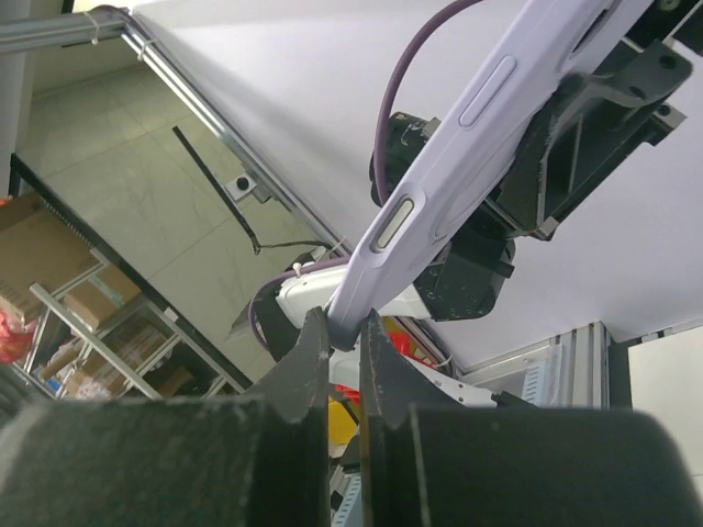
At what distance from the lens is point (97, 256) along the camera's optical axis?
8.083ft

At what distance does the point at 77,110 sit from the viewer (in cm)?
276.2

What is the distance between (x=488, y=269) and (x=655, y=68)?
14.3 centimetres

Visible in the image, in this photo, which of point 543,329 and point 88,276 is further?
point 88,276

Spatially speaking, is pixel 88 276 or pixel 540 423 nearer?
pixel 540 423

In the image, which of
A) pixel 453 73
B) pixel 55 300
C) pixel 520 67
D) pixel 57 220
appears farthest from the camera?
pixel 57 220

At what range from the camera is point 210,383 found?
2685 millimetres

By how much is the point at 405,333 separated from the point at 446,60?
1.610 ft

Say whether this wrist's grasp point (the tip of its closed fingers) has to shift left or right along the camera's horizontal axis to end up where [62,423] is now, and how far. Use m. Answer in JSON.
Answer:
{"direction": "left", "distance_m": 0.021}

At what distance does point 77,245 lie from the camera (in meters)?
2.433

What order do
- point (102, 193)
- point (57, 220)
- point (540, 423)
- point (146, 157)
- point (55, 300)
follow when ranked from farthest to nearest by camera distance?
1. point (146, 157)
2. point (102, 193)
3. point (57, 220)
4. point (55, 300)
5. point (540, 423)

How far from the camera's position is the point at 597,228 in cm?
61.0

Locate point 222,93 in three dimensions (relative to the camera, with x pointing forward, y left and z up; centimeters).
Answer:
(76.4, 23.4, 31.4)

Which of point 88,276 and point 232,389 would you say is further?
point 232,389

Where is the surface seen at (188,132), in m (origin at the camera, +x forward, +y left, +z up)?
(3.169, 1.222, 1.015)

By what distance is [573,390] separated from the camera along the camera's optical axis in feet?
2.022

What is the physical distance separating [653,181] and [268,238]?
2182mm

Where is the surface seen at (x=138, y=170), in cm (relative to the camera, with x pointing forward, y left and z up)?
(281.7, 141.4, 64.9)

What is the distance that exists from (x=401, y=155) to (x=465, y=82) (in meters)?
0.368

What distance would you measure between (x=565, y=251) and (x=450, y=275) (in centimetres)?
43.7

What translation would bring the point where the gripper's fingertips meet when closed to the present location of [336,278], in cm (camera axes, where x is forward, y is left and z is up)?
(23.1, 1.3, 0.9)

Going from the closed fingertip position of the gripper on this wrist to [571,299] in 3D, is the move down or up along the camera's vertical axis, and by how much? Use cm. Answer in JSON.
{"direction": "down", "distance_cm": 3.2}

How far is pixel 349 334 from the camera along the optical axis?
0.447 feet

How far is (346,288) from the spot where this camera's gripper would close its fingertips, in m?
0.022

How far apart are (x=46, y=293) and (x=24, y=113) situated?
93.0 cm

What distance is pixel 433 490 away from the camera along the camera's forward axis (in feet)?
0.100

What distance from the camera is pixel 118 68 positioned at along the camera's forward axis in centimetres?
301.3
